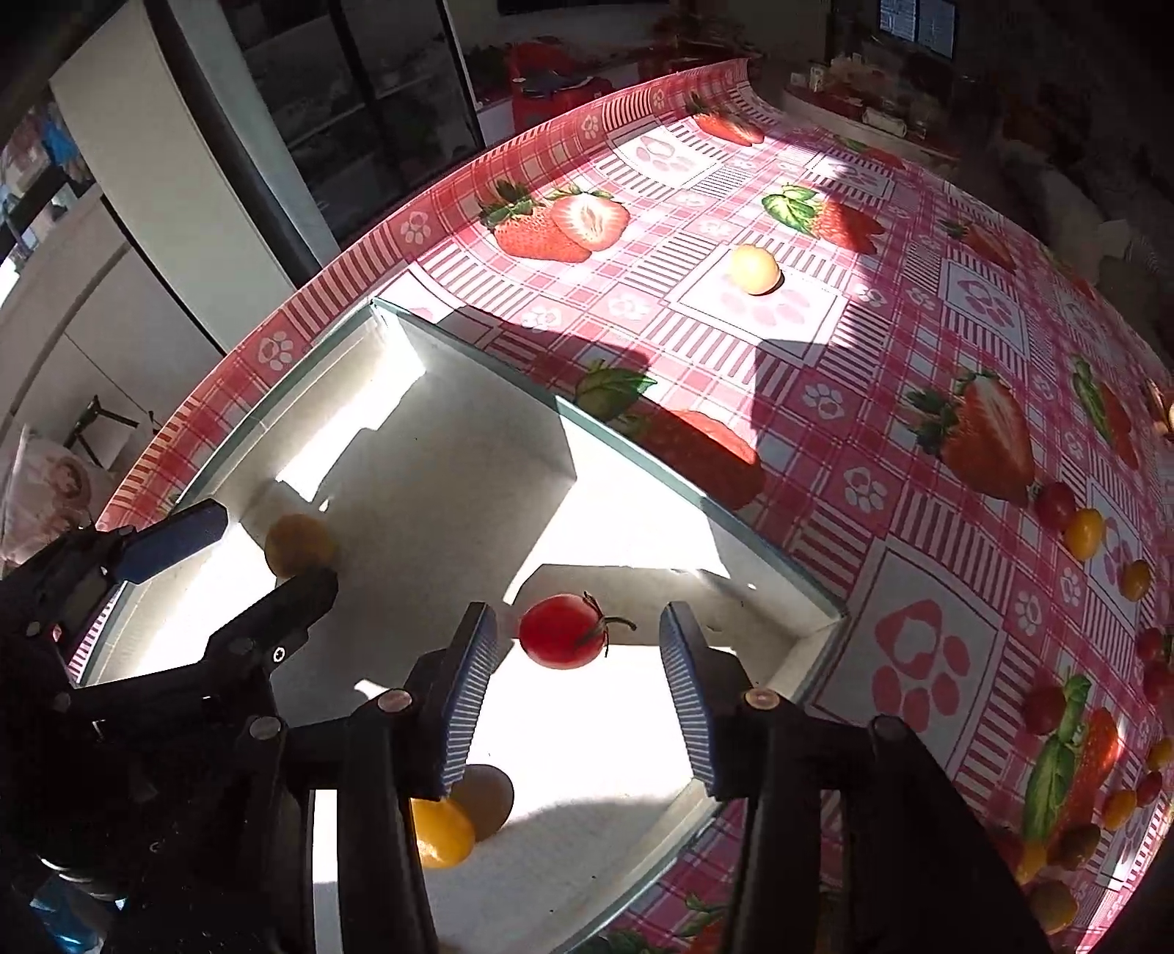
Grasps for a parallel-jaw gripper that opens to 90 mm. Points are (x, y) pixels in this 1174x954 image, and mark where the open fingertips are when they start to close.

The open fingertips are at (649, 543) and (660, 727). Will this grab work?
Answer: No

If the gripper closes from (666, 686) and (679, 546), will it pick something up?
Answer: No

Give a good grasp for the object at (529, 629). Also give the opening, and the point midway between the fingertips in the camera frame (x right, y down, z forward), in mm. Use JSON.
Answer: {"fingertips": [[507, 686], [623, 587]], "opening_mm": 45, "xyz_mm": [-3, 39, 126]}

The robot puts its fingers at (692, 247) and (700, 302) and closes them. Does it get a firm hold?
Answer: No

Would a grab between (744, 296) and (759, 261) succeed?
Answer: Yes

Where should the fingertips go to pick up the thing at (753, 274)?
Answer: [[716, 270], [789, 285]]

